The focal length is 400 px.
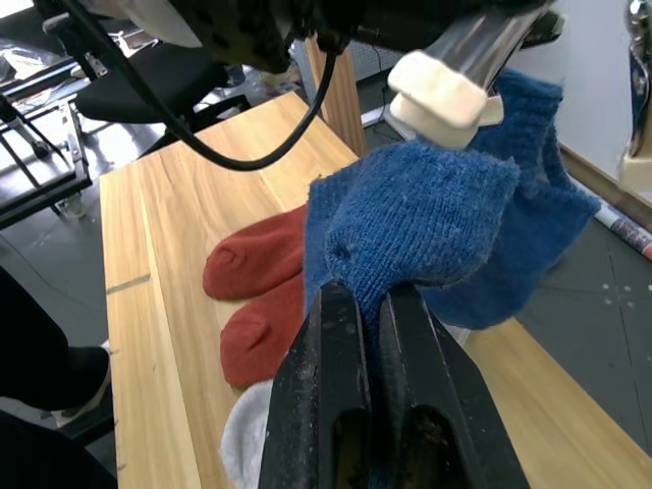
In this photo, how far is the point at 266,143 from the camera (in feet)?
1.68

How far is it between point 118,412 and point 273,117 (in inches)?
15.70

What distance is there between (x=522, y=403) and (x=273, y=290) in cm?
20.2

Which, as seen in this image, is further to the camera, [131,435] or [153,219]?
[153,219]

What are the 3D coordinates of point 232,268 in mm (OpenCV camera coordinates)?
(-84, 22, 357)

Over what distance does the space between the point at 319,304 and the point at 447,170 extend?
0.141 feet

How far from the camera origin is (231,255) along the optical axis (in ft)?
1.19

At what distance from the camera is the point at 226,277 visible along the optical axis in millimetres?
356

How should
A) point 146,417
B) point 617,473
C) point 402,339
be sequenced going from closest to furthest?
point 402,339, point 617,473, point 146,417

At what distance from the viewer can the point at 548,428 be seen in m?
0.24

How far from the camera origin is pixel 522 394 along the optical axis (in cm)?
26.0

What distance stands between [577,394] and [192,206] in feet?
1.33

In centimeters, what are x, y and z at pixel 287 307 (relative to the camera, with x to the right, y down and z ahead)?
(-3.1, 5.0, 31.6)

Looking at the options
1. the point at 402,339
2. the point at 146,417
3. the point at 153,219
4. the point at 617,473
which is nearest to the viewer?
the point at 402,339

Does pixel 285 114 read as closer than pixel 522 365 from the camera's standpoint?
No

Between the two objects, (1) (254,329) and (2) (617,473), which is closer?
(2) (617,473)

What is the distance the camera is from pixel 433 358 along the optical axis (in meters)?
0.07

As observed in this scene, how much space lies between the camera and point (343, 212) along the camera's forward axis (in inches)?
3.65

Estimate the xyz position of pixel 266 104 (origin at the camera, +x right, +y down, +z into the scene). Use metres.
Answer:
(-0.088, -0.203, 0.575)

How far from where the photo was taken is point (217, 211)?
44.7 cm

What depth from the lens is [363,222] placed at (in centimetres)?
8.7

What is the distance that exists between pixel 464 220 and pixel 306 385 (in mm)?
49

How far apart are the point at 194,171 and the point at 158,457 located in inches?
13.18
